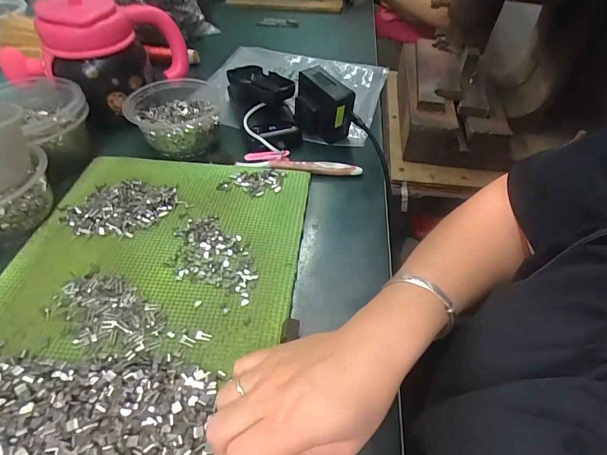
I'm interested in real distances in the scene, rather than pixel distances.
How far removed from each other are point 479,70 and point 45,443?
0.574 m

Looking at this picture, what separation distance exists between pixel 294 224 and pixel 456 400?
24.5cm

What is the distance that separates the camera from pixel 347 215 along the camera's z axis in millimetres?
422

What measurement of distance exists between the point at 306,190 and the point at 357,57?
817mm

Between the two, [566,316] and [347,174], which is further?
[347,174]

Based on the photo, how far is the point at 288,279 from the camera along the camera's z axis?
355 millimetres

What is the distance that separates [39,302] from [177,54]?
0.384 metres

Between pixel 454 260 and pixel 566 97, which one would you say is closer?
pixel 454 260

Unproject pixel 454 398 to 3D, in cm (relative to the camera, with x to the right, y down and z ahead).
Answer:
(8.2, 9.3, 19.9)

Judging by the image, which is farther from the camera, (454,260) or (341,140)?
(341,140)

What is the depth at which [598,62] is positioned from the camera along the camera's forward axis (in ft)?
1.352

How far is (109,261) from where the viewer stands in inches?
14.48

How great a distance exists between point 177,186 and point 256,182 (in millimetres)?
88

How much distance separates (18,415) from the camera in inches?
10.20

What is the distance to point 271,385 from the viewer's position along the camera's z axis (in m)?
0.222

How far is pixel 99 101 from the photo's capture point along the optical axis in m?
0.515

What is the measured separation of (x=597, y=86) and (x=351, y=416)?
486 mm

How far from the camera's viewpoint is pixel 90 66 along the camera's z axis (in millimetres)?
482

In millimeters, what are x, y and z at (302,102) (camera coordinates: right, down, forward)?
(0, -166, 503)

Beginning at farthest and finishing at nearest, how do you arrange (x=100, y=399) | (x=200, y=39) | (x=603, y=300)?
(x=200, y=39) > (x=100, y=399) > (x=603, y=300)

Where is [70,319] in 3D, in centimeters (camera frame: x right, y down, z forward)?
(-19.3, 7.7, 33.1)

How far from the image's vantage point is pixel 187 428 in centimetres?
26.0

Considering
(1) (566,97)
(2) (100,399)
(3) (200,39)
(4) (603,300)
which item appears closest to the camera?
(4) (603,300)
